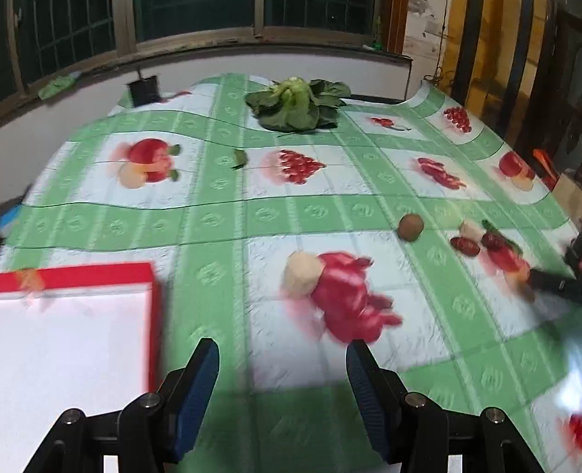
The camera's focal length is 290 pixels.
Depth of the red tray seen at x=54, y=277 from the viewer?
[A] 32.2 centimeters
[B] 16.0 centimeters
[B] 16.0 centimeters
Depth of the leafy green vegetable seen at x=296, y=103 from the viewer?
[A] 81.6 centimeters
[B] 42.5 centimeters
[B] 42.5 centimeters
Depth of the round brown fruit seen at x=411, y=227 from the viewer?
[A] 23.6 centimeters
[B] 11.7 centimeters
[A] 23.6 centimeters
